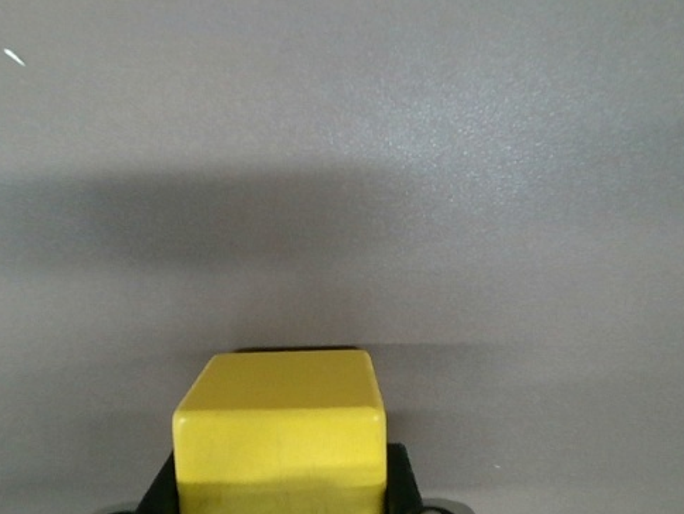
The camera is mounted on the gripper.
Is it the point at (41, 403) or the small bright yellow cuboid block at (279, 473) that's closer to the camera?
small bright yellow cuboid block at (279, 473)
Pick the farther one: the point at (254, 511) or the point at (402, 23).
point at (402, 23)
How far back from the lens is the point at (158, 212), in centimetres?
16.6
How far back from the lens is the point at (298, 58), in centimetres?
16.1
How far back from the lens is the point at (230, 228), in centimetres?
16.7
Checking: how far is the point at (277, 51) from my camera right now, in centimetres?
16.1
